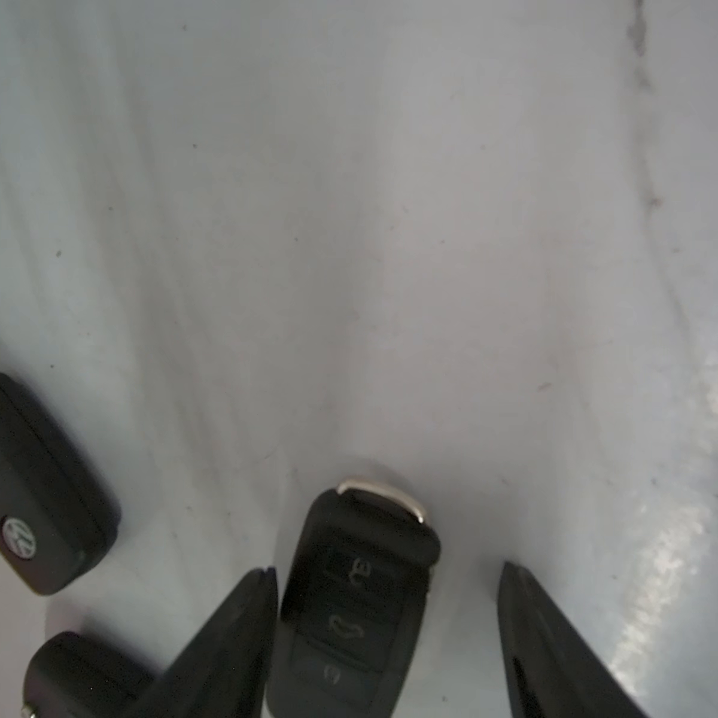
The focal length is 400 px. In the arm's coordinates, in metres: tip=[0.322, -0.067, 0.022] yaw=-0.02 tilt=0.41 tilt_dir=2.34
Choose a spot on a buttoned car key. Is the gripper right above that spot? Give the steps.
Buttoned car key: at (353, 607)
Spot straight below the gripper: (389, 588)
Error right in the image ≈ -0.007 m
Error up in the image ≈ -0.001 m
Image right, in the arm's axes = (cos(yaw), sin(yaw)) = (cos(-0.02), sin(-0.02)) = (1.000, -0.020)
Image up, in the arm's axes = (-sin(yaw), cos(yaw)) = (0.020, 1.000)
Move = error right × image right + error up × image up = -0.007 × (1.000, -0.020) + (-0.001) × (0.020, 1.000) = (-0.007, -0.001) m
New position = tip + move = (0.322, -0.067) + (-0.007, -0.001) = (0.315, -0.068) m
Length of the move = √((-0.007)² + (-0.001)²) = 0.007 m
Lined up (within 0.02 m)? 0.007 < 0.02, so yes
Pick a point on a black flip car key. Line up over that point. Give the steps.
Black flip car key: at (34, 497)
Spot straight below the gripper: (389, 588)
Error right in the image ≈ -0.104 m
Error up in the image ≈ 0.009 m
Image right, in the arm's axes = (cos(yaw), sin(yaw)) = (cos(-0.02), sin(-0.02)) = (1.000, -0.020)
Image up, in the arm's axes = (-sin(yaw), cos(yaw)) = (0.020, 1.000)
Move = error right × image right + error up × image up = -0.104 × (1.000, -0.020) + 0.009 × (0.020, 1.000) = (-0.104, 0.011) m
New position = tip + move = (0.322, -0.067) + (-0.104, 0.011) = (0.218, -0.056) m
Length of the move = √((-0.104)² + 0.011²) = 0.105 m
Lined up before moving (within 0.02 m)? 0.105 ≥ 0.02, so no
